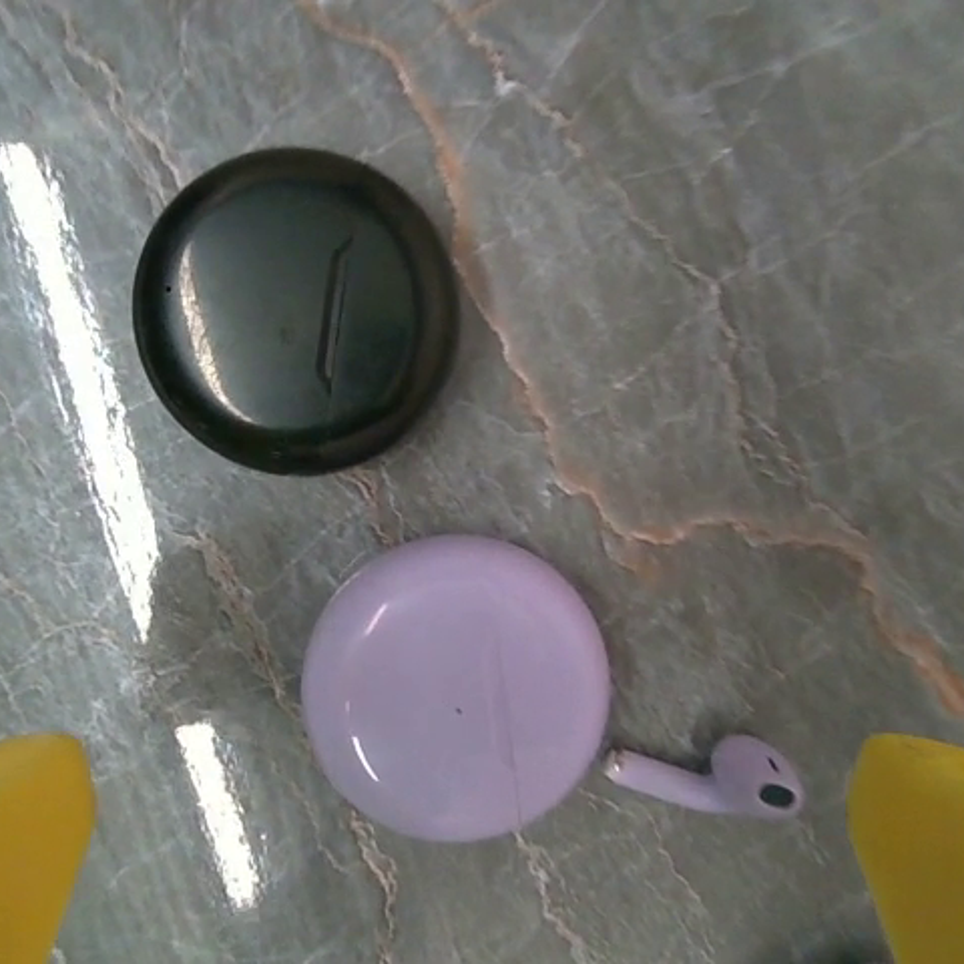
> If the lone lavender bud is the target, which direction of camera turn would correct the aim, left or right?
right
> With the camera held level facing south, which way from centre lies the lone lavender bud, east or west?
west
